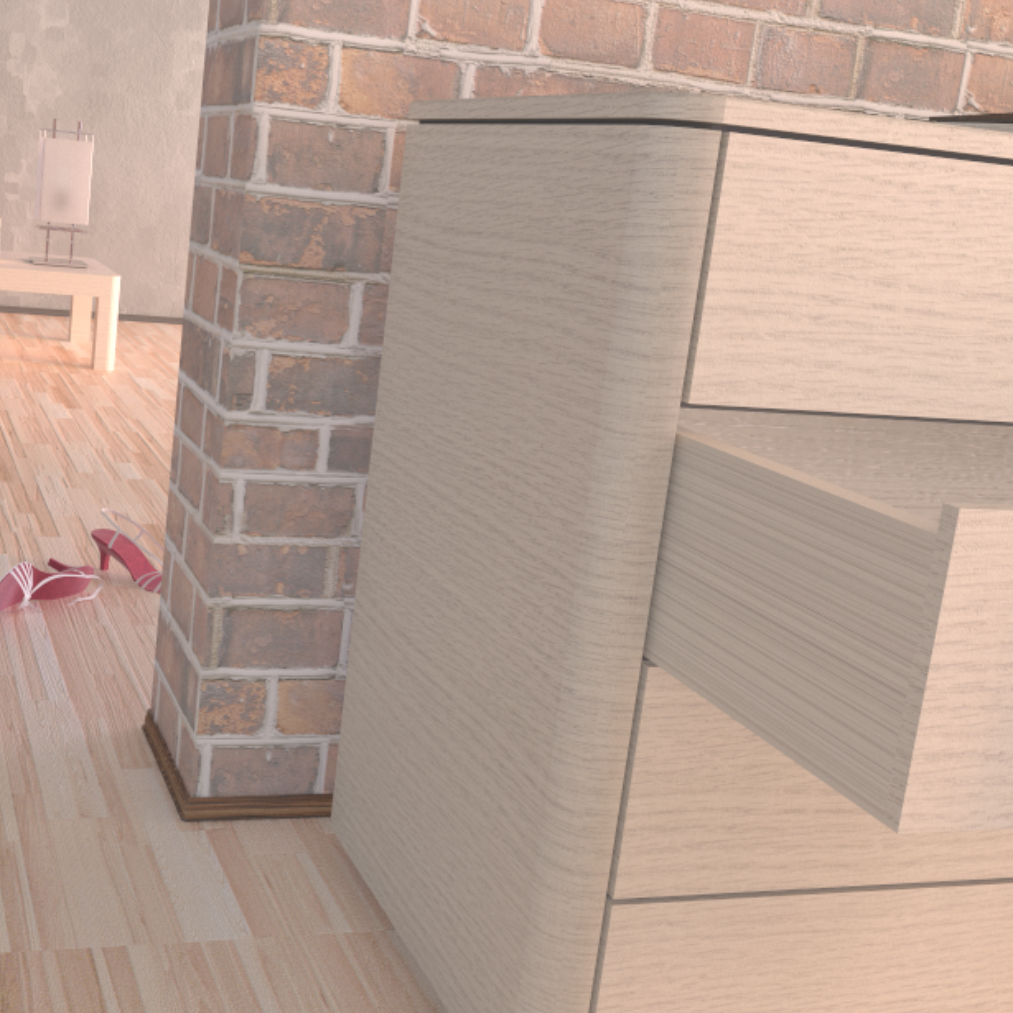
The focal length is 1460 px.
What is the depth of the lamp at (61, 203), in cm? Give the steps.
Edges: (55, 120), (45, 264)
Real span: about 37.7 cm
Span in the image = sqrt((55 - 45)^2 + (264 - 120)^2) = 144 px
Distance = focal length * real span / span in the image = 1460 * 37.7 / 144 = 382.2 cm
